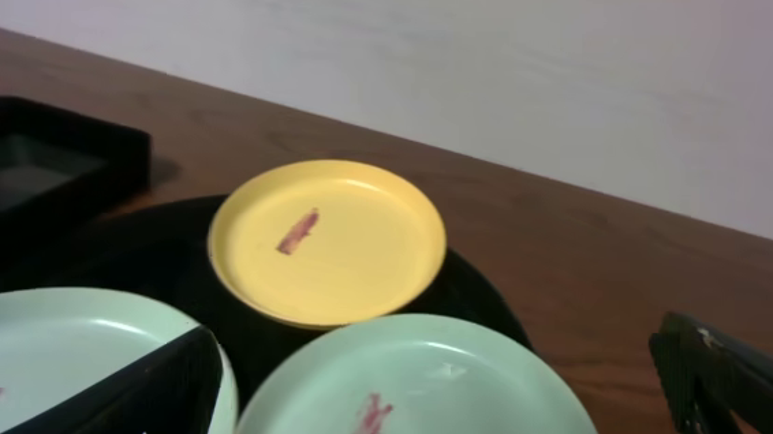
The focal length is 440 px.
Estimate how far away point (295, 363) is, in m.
0.253
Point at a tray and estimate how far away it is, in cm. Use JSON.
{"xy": [138, 253], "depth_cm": 32.6}
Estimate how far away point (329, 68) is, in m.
0.604
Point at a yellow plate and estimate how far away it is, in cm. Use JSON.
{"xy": [333, 277], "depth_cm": 33.1}
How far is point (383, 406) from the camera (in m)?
0.254
